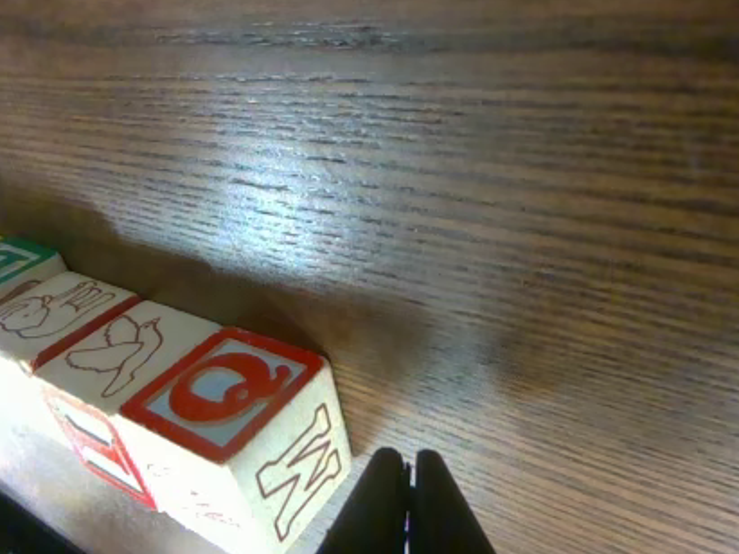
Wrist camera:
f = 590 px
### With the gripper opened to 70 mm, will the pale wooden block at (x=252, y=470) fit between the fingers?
yep

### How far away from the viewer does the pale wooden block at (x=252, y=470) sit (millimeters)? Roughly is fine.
99

